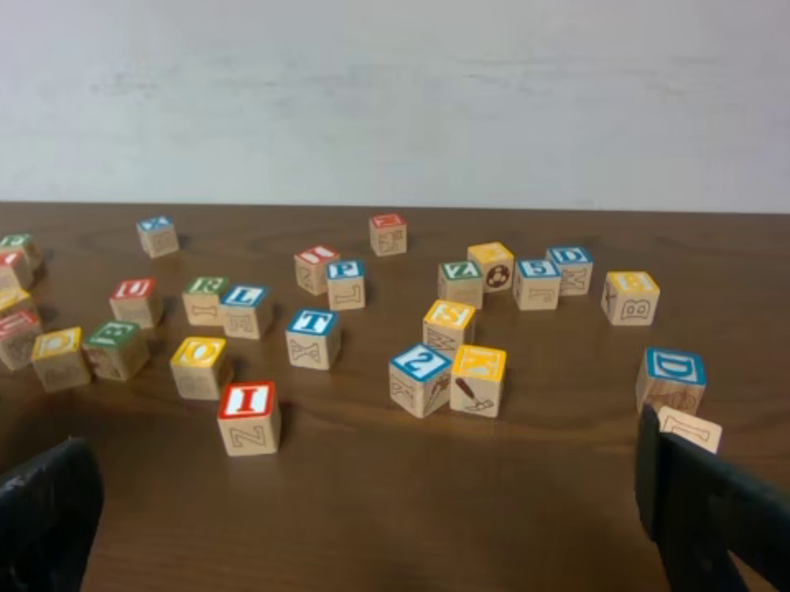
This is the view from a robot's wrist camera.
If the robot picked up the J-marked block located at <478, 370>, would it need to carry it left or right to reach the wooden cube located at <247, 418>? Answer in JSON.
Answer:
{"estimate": "left"}
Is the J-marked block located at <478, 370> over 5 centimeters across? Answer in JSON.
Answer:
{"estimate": false}
